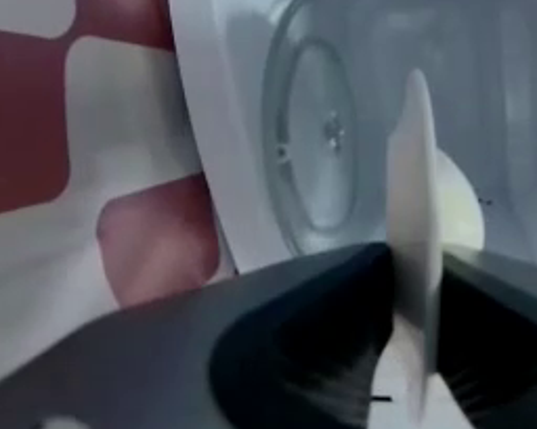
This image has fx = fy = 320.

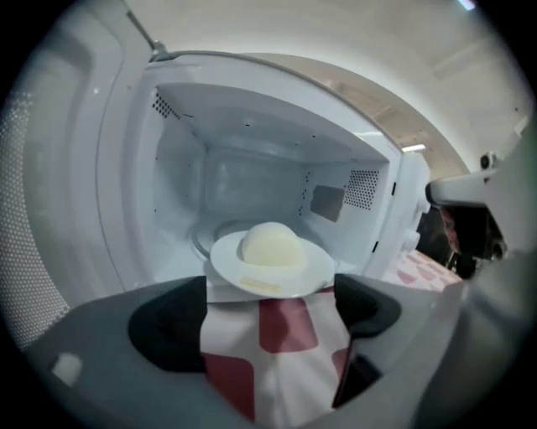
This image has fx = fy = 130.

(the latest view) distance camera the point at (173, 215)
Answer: approx. 0.164 metres
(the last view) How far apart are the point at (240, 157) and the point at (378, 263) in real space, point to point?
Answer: approx. 0.388 metres
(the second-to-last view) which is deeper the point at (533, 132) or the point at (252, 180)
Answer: the point at (533, 132)
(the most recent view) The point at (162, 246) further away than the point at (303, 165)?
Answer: no
